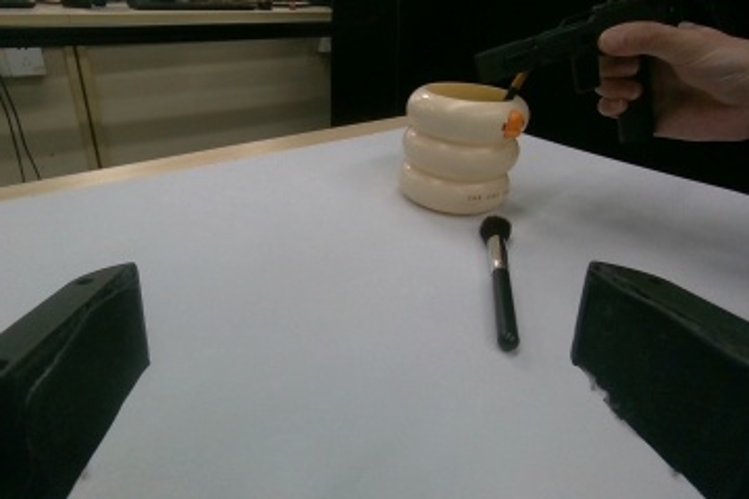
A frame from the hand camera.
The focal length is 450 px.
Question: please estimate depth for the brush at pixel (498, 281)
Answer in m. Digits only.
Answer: 0.297

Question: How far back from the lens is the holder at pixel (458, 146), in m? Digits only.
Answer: 0.372

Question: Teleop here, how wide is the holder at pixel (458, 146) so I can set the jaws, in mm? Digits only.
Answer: 94

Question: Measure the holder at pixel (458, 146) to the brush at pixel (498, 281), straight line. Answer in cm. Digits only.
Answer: 13.0

